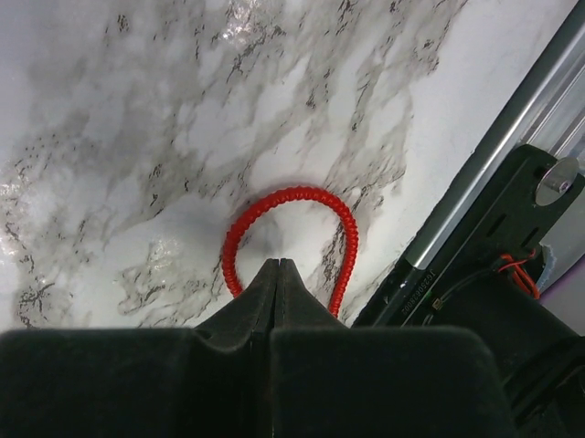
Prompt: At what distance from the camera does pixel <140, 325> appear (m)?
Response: 0.153 m

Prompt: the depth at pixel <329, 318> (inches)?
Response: 3.4 in

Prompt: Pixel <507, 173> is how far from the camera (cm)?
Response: 18.8 cm

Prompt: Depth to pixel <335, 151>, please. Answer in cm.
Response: 14.2 cm

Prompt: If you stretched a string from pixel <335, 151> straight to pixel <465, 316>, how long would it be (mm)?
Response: 124 mm

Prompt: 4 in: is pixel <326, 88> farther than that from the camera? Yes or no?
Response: Yes

